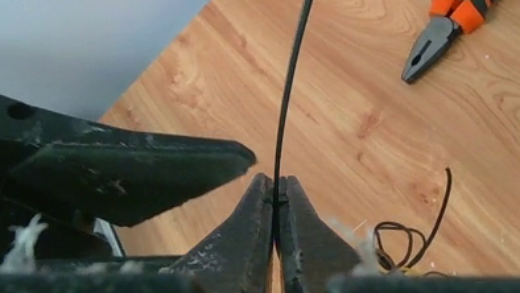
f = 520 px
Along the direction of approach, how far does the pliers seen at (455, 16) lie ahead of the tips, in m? 0.282 m.
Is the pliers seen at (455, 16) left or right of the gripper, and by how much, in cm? 16.2 cm to the right.
